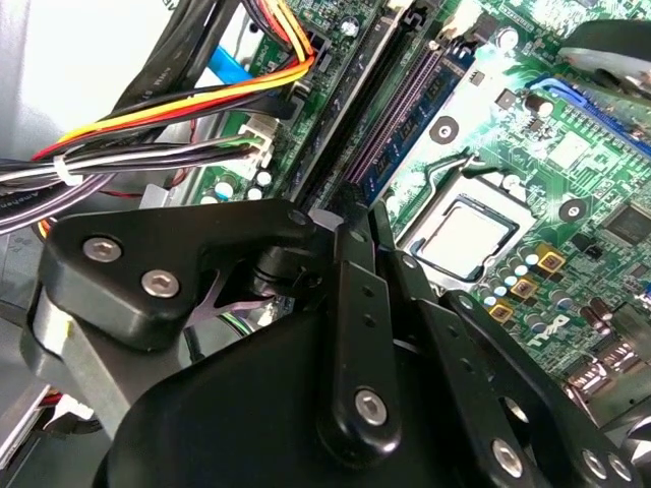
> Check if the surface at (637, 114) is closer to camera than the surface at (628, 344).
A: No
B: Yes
B
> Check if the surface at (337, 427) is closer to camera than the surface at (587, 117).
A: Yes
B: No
A
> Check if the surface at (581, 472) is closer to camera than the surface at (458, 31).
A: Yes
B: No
A
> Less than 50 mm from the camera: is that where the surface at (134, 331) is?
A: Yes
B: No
B
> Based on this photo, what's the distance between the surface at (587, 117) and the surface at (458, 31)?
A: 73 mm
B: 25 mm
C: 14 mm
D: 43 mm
A
